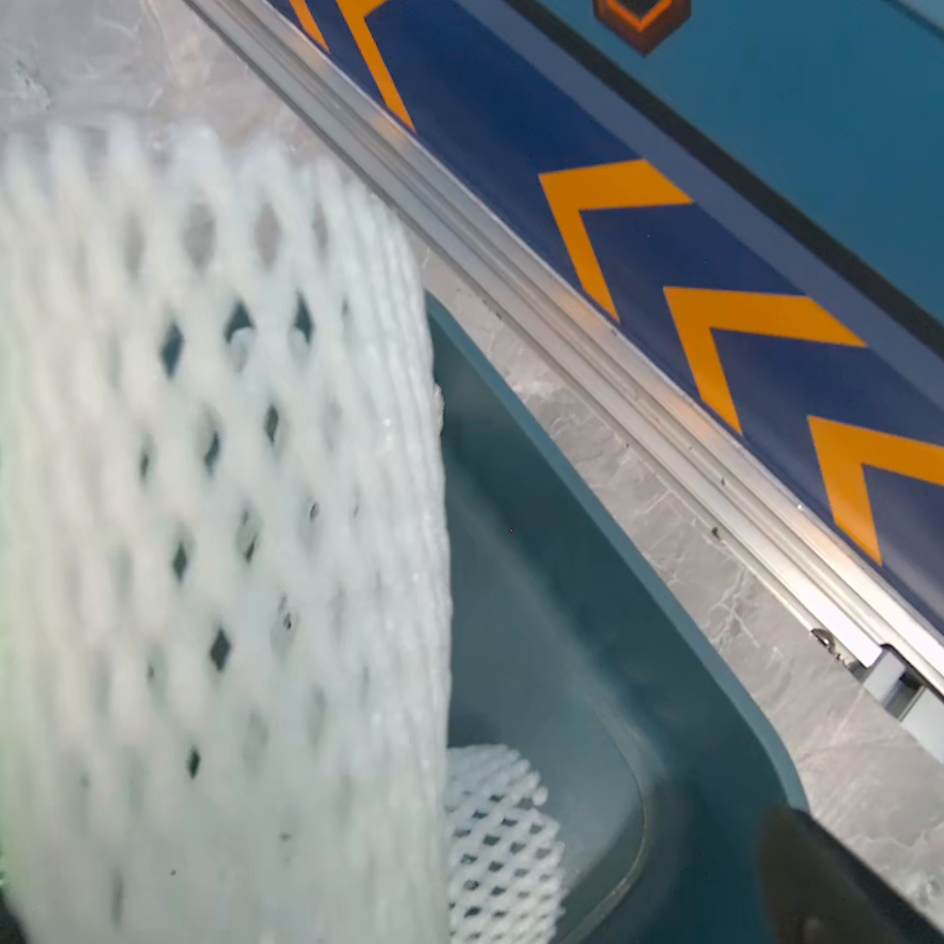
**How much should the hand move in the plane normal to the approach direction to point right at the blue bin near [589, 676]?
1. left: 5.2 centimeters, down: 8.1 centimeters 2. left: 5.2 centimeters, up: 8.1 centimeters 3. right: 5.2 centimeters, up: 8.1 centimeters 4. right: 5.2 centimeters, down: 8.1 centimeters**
4

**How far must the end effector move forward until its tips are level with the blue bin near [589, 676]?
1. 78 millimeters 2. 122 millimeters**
2

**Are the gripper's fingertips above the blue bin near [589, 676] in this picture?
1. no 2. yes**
1

